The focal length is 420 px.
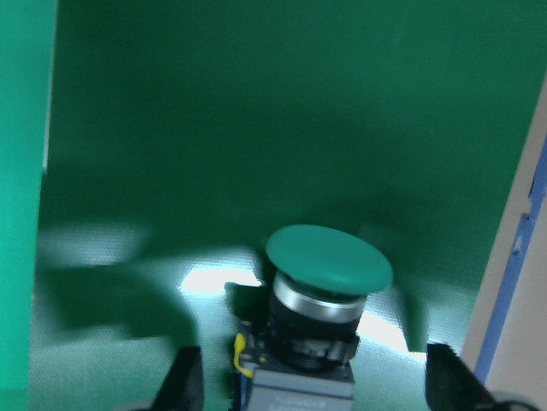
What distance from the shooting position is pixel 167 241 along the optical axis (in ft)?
0.441

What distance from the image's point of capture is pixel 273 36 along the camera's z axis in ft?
0.405

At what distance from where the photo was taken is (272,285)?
14.2cm

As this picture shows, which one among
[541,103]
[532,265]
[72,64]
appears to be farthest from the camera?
[532,265]

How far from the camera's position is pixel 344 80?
0.422 feet

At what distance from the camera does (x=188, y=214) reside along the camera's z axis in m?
0.133

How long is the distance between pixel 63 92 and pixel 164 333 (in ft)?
0.266

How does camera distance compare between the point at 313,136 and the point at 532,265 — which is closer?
the point at 313,136

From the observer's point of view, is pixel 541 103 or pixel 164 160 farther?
pixel 541 103

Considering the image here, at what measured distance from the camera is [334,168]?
135 mm

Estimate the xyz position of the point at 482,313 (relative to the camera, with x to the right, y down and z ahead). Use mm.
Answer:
(121, 63, 242)

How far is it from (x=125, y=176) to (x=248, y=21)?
58 millimetres

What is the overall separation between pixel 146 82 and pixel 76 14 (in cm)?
2.5

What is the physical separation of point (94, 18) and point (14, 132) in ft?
0.302

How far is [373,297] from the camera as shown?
0.147 m

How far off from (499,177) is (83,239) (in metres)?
0.137

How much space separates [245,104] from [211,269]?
0.177 feet

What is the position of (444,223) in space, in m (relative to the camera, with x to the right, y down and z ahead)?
(0.058, 0.006, 0.143)

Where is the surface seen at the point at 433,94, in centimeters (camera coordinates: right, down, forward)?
(5.0, -3.5, 13.2)

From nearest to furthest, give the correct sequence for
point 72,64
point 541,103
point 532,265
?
point 72,64, point 541,103, point 532,265

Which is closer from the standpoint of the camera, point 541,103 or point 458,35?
point 458,35

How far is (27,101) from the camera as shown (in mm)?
179

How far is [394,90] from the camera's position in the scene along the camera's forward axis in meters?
0.131
